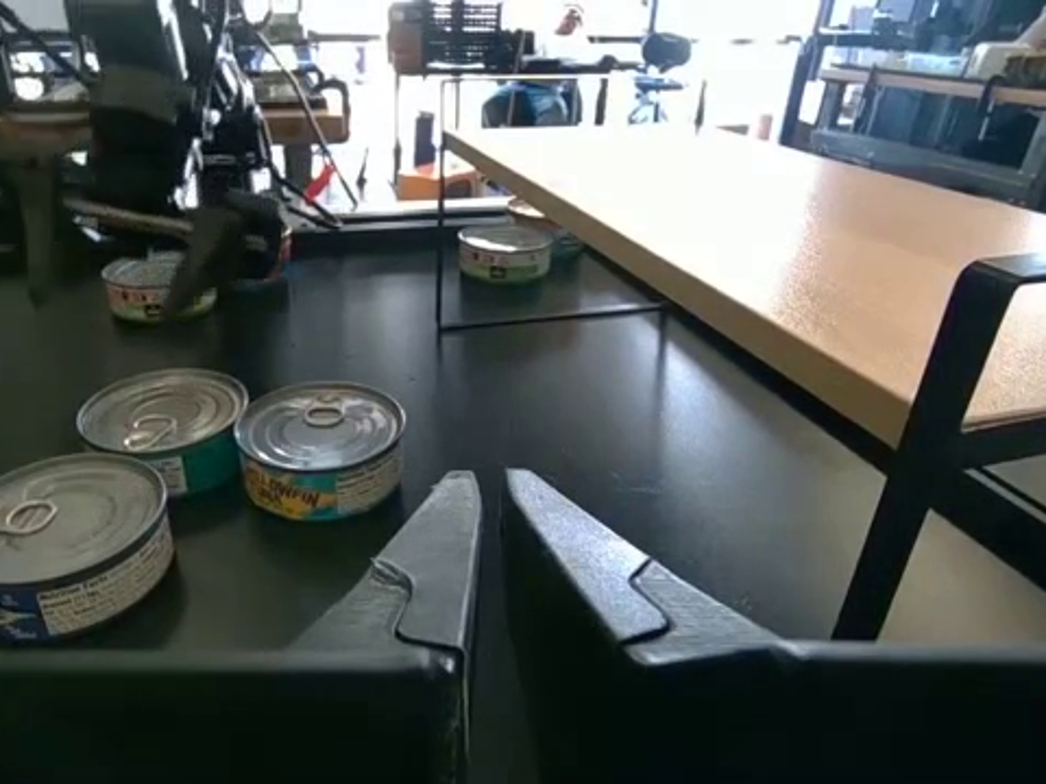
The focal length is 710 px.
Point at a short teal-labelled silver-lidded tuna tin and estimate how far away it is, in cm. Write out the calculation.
Position in the image: (160, 417)
Edge pixels: (80, 419), (231, 438)
Size in pixels = sqrt((231 - 80)^2 + (438 - 419)^2) = 152 px
Physical size: about 7.7 cm
Depth = focal length * physical size / size in pixels = 710 * 7.7 / 152 = 36.0 cm
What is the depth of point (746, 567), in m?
0.310
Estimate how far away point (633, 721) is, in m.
0.058
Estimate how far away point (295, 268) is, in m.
0.666
